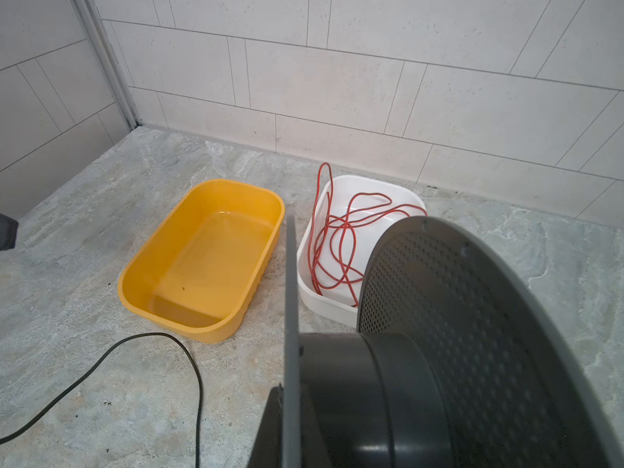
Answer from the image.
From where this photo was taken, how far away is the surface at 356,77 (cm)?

about 51cm

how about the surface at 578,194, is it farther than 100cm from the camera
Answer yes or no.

no

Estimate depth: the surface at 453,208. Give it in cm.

about 54cm

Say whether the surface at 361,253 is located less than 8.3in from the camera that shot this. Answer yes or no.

no

